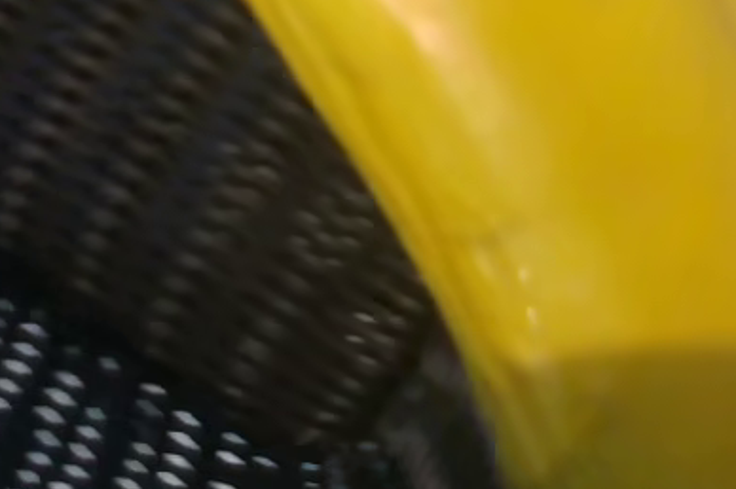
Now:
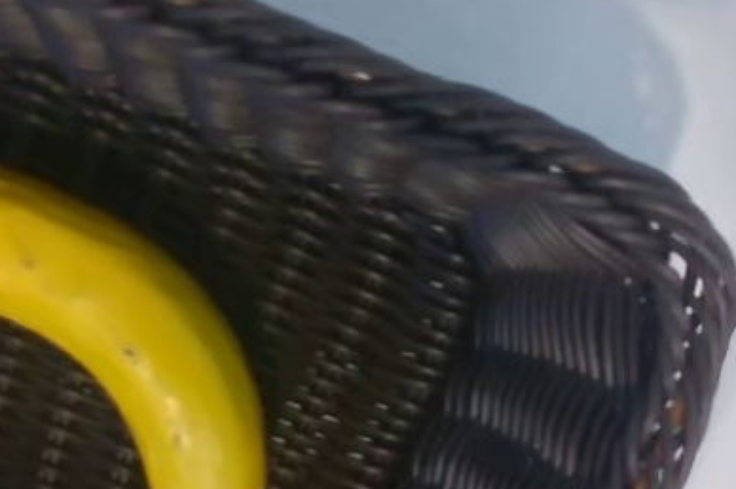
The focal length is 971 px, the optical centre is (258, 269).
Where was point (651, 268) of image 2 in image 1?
out of view
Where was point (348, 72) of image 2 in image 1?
out of view
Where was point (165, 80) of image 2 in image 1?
out of view
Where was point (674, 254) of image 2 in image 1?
out of view
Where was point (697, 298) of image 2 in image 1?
out of view
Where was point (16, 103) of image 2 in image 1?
out of view
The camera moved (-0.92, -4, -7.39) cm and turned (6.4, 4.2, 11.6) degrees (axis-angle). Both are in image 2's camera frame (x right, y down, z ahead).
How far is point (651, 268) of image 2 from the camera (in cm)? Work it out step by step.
Same point in image 1: out of view, so can't triangulate
Estimated depth ≈ 20.6 cm
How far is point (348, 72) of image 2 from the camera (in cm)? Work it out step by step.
Same point in image 1: out of view, so can't triangulate
Estimated depth ≈ 20.7 cm
